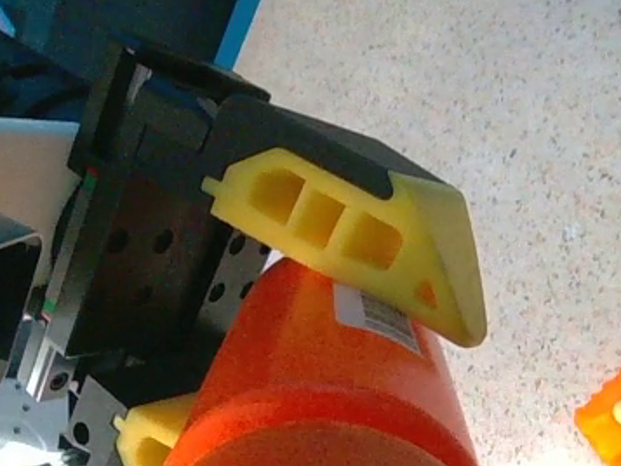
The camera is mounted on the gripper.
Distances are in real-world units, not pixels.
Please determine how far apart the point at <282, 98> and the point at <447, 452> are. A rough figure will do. About 56 centimetres
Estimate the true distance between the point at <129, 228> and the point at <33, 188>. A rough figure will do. About 2 centimetres
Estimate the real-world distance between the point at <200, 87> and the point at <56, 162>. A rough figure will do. About 4 centimetres
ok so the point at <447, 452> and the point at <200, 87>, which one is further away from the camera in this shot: The point at <200, 87>
